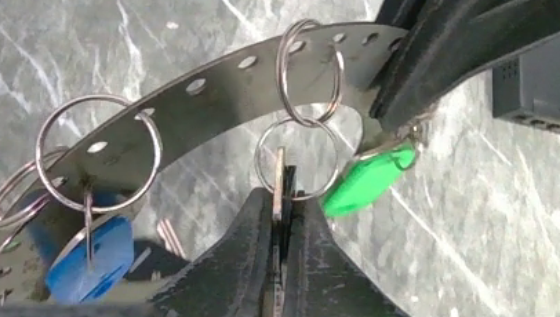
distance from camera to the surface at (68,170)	12 cm.
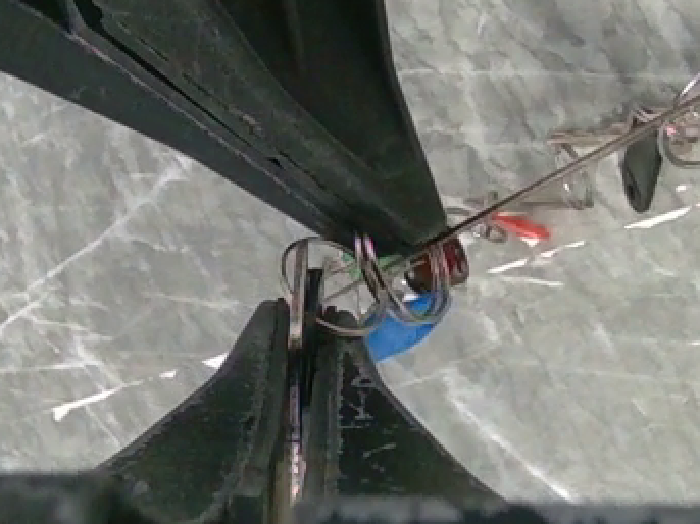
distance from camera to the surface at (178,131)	12 cm.
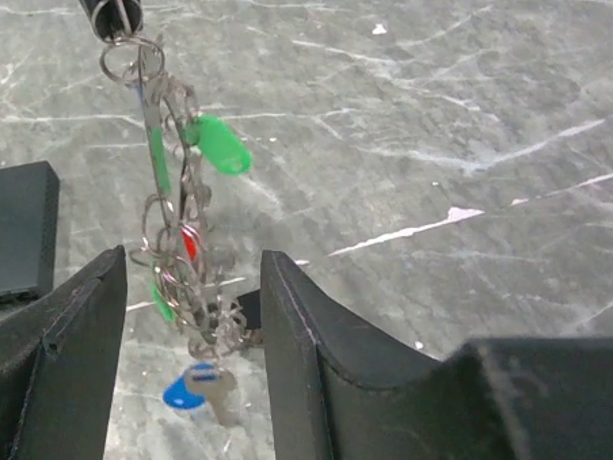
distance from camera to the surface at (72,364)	9 cm.
